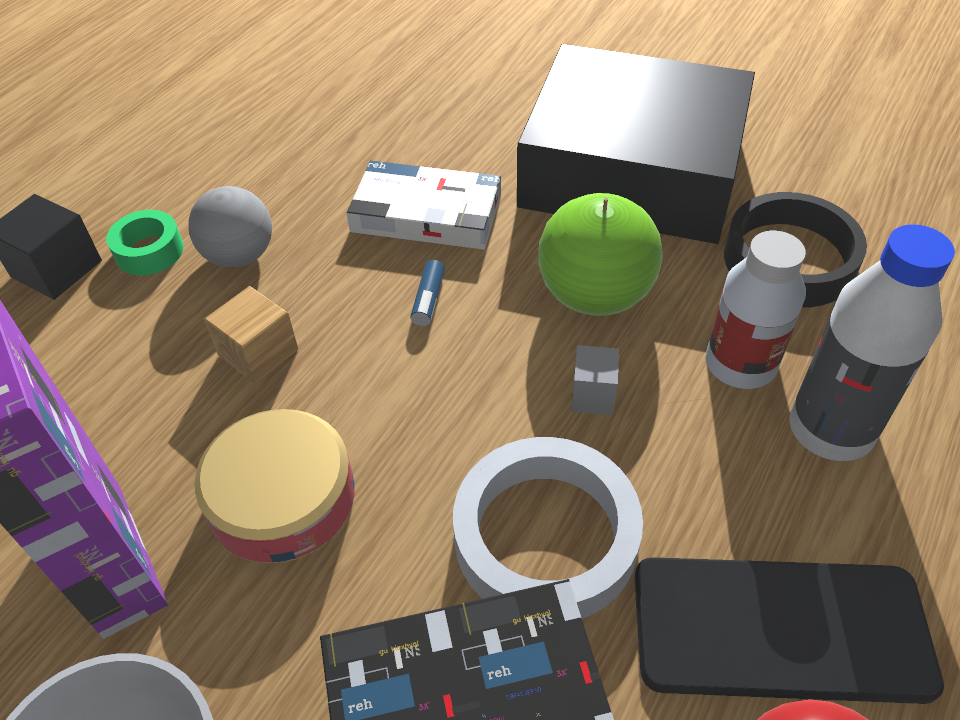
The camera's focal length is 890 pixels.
Out of the can seen at (275, 485) and the box seen at (425, 204), the one further from the camera is the box.
Out of the spot at pixel (884, 575) and the spot at pixel (63, 232), the one further from the camera is the spot at pixel (63, 232).
Out of the spot at pixel (727, 85) and the block seen at (595, 380), the one further from the camera is the spot at pixel (727, 85).
Out of the spot at pixel (253, 190) and the spot at pixel (465, 353), the one further from the camera is the spot at pixel (253, 190).
As far as I can tell, the spot at pixel (686, 144) is sixty-two centimetres from the camera.
In camera coordinates, the spot at pixel (581, 101) has a depth of sixty-six centimetres.
